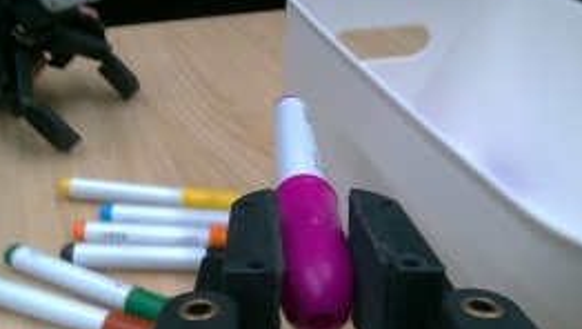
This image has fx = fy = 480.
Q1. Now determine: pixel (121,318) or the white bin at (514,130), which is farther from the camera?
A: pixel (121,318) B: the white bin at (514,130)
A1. B

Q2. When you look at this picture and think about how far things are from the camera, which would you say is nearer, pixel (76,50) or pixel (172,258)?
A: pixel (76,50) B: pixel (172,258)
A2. B

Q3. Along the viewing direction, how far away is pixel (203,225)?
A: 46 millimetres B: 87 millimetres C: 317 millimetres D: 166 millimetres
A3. C

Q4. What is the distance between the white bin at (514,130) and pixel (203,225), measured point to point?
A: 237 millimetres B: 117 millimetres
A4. A

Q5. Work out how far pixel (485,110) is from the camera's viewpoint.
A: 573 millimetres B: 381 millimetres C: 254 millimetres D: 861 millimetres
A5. B

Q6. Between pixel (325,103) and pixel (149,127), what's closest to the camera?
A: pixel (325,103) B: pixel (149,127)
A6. A

